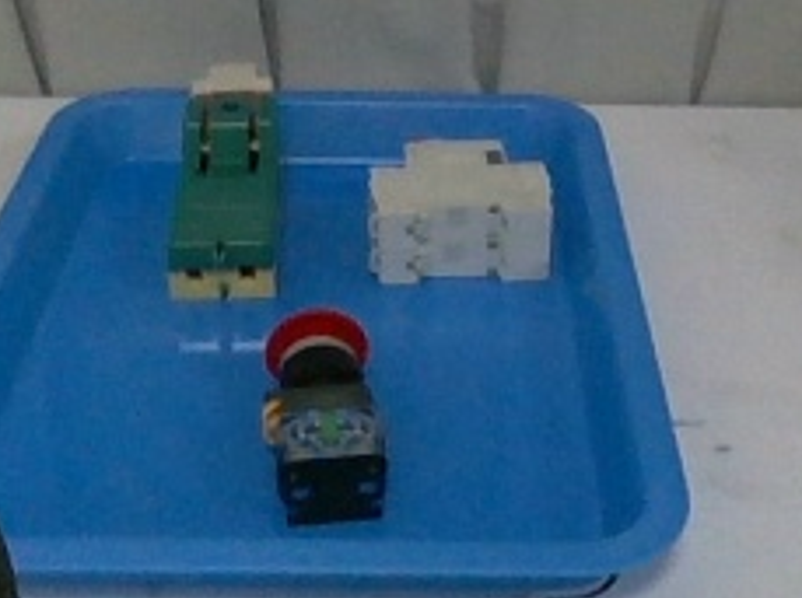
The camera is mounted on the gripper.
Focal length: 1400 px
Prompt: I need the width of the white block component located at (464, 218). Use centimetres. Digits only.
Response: 7.8

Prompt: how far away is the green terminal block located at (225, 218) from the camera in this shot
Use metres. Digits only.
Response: 0.589

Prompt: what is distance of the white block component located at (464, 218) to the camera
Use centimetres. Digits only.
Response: 59.9

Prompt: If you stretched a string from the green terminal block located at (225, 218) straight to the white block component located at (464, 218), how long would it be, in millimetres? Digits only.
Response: 101

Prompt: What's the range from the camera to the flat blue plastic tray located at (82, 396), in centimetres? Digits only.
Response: 53.3

